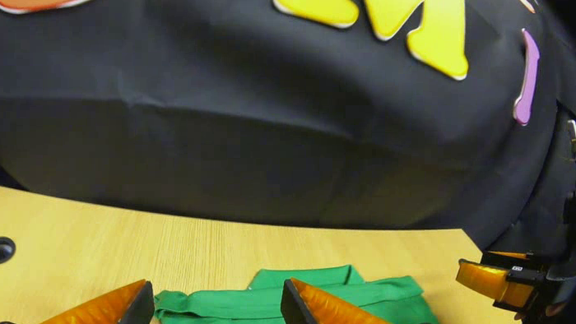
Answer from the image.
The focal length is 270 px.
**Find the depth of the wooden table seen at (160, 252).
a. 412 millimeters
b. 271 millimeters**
b.

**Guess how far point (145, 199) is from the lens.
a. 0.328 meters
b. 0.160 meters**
a.

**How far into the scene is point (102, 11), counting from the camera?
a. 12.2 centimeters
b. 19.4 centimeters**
b.

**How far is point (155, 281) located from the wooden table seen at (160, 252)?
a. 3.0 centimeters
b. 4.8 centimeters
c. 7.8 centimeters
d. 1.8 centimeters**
b.

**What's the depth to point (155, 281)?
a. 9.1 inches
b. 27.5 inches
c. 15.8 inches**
a.

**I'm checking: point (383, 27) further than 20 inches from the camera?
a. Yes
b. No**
b.

